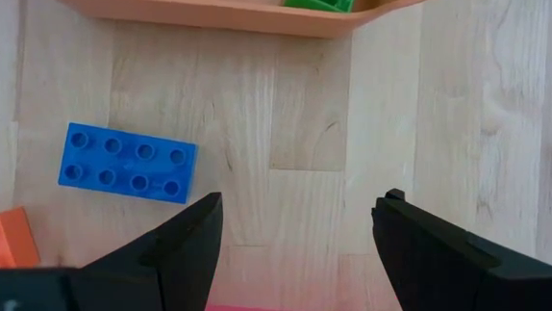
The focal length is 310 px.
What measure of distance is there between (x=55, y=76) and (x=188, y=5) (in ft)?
0.304

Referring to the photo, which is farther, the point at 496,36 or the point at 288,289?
the point at 496,36

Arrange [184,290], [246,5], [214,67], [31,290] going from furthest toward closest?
[214,67] → [246,5] → [184,290] → [31,290]

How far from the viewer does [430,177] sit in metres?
0.203

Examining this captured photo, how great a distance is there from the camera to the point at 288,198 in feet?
0.615

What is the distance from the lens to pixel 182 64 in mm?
176

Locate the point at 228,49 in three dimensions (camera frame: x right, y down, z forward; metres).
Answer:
(-0.028, -0.062, 0.181)

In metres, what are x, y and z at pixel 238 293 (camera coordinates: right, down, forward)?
(-0.022, 0.080, 0.182)

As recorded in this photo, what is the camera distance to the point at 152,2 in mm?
128

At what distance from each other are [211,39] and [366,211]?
0.140 meters

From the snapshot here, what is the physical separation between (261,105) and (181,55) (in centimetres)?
5.4

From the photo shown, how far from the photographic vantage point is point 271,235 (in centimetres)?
18.6

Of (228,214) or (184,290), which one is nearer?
(184,290)

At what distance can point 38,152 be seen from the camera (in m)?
0.163

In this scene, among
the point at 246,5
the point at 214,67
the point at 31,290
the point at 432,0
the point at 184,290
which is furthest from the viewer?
the point at 432,0

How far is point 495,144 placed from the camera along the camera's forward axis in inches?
8.32

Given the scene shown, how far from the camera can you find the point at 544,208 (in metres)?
0.218

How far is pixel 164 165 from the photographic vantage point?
15.6cm

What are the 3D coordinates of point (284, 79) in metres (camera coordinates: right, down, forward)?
(0.005, -0.046, 0.187)

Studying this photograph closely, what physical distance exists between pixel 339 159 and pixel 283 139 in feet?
0.123

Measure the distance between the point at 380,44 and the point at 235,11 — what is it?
0.340ft

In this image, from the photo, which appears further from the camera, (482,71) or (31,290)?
(482,71)

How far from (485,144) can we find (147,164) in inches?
8.29
